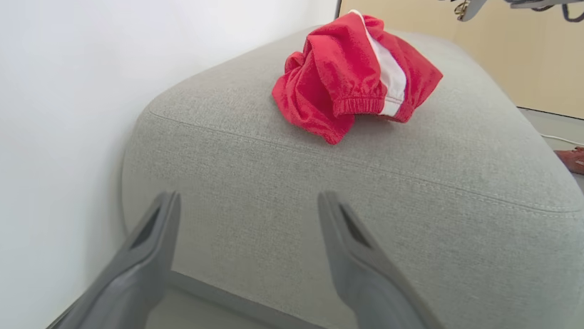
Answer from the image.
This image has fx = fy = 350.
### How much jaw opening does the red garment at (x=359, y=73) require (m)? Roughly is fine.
0.12 meters

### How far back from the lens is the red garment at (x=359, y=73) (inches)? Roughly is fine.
13 inches

